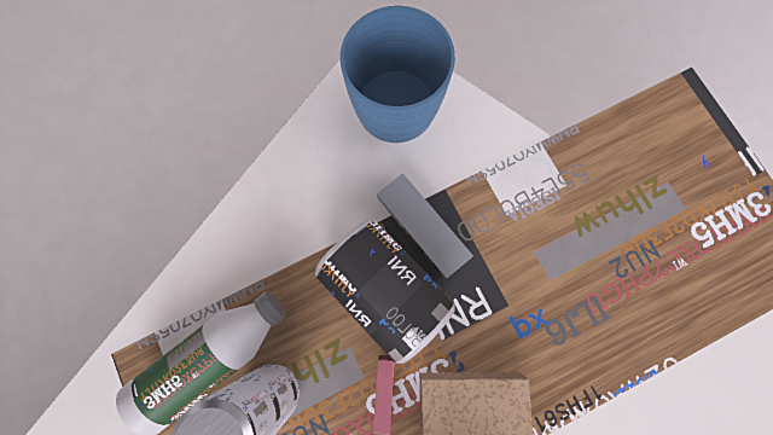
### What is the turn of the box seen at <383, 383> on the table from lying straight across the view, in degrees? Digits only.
86

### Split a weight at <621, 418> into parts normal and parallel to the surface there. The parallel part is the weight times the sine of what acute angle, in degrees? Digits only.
0

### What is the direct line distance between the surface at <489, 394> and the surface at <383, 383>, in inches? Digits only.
3.7

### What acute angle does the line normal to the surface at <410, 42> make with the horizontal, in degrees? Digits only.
4

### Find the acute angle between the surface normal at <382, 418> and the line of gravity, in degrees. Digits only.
0

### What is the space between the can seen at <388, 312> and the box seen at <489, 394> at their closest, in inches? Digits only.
0.9

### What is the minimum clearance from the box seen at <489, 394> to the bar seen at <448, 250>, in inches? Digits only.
3.5

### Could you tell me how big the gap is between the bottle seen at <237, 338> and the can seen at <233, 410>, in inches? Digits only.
0.3

